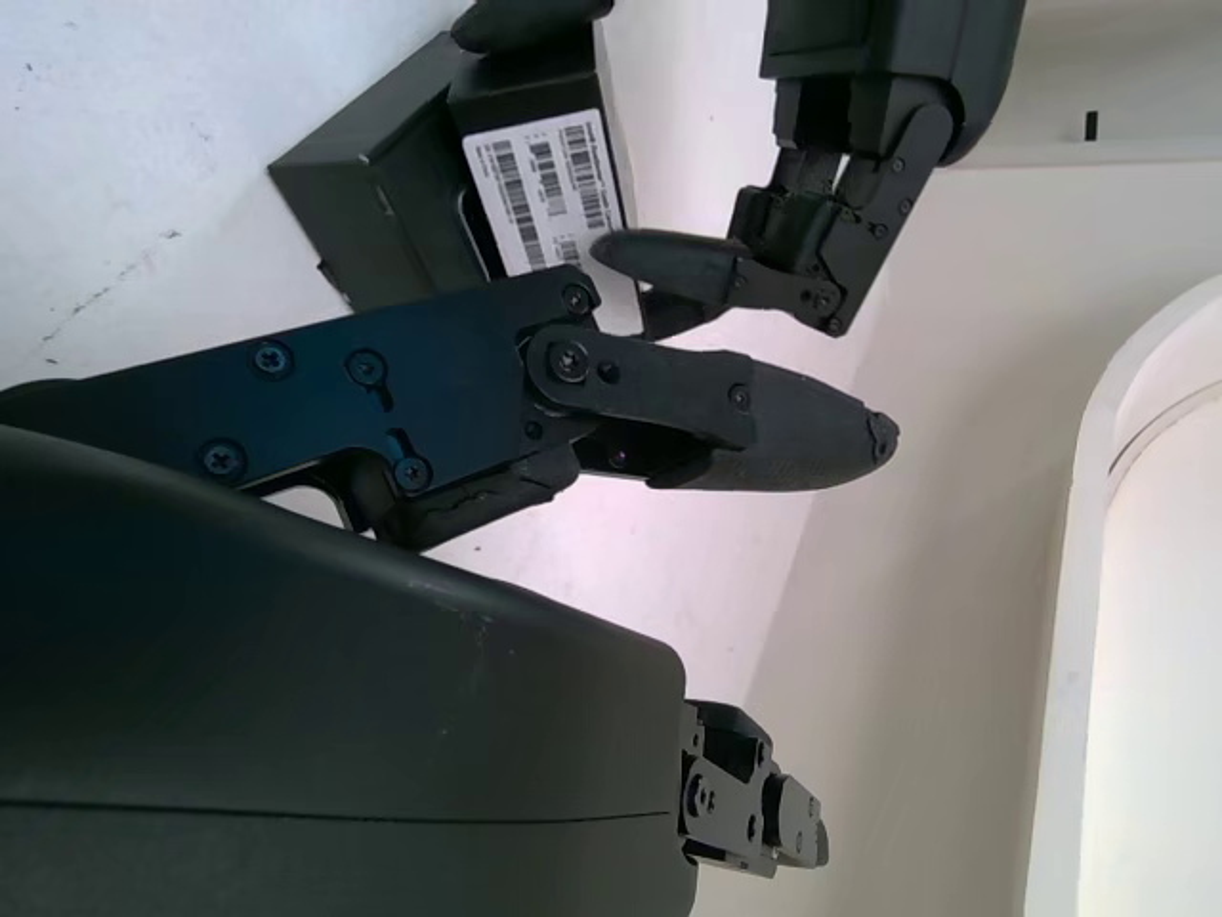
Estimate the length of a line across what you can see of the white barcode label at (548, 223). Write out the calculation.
True size ≈ 3.5 cm
Opposite edges: (496, 235), (619, 208)
Size in the image = √((619 − 496)² + (235 − 208)²) = 126 px
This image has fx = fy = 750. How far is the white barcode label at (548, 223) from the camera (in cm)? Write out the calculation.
Depth = focal length × true size / size in the image = 750 × 3.5 / 126 = 20.8 cm
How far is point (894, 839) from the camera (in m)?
0.847
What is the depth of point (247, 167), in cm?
19.4
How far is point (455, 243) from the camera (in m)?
0.212
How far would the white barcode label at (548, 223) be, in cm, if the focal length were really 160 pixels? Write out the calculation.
Depth = focal length × true size / size in the image = 160 × 3.5 / 126 = 4.4 cm
